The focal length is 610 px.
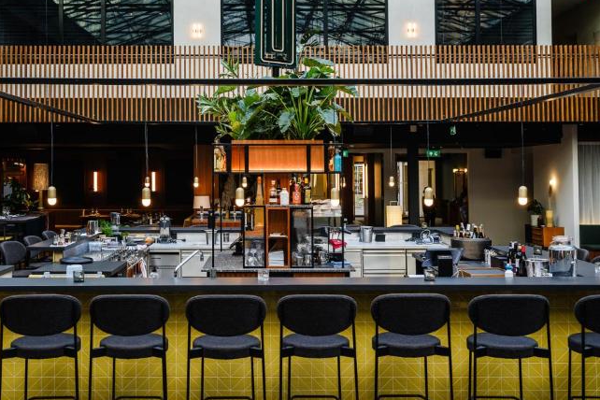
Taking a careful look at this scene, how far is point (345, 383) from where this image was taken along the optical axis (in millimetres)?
5139

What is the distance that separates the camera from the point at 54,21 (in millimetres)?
13376

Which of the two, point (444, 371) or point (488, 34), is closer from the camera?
point (444, 371)

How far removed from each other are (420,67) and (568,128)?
3.89 metres

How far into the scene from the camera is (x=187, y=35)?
1345 cm

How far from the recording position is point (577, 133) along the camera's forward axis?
565 inches

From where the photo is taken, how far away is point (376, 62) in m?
13.2

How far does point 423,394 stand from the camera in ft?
17.1

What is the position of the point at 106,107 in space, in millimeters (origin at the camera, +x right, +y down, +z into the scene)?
(-4157, -1989, 12770)

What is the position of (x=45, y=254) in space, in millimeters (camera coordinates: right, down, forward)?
(-4353, 937, 10260)

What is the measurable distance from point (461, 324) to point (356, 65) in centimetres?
893

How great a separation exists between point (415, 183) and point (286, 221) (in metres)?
8.69

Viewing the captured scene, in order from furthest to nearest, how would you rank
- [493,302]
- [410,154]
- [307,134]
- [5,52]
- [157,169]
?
1. [157,169]
2. [410,154]
3. [5,52]
4. [307,134]
5. [493,302]

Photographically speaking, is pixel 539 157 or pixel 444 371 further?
pixel 539 157

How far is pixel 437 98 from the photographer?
1324 cm

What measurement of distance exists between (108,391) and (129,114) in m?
8.75

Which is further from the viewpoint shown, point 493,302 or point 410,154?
point 410,154

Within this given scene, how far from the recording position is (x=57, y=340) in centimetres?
437

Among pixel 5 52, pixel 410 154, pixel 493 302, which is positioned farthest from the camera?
pixel 410 154

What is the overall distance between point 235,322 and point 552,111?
10.8 meters

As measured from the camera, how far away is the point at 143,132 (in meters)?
14.1

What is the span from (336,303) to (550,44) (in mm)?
11710

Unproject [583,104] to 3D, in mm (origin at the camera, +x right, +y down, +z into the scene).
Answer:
(5869, -2012, 13172)
